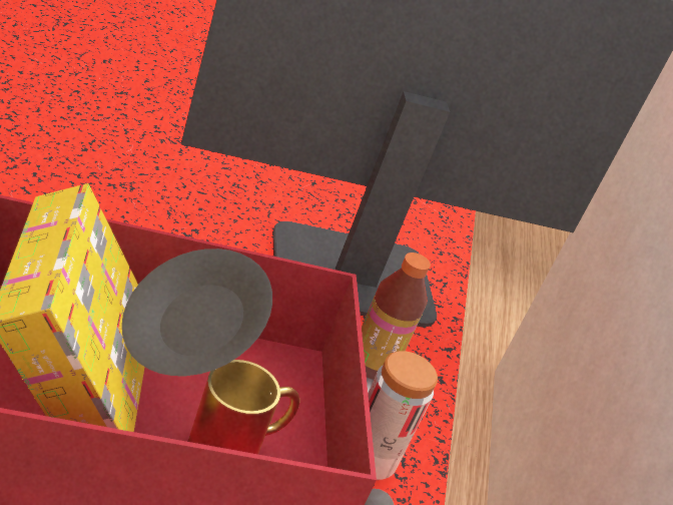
Would you say the bottle at (395, 312) sits under 80 cm away from the camera? Write 1 for yes and 0 for no.

0

Between the mug at (244, 395) and the monitor at (429, 107), which is further from where the shot was taken?

The monitor is farther.

Answer this for the image: the jar at (398, 407) closer to the camera than the spot at (598, 262)? Write 1 for yes and 0 for no.

1

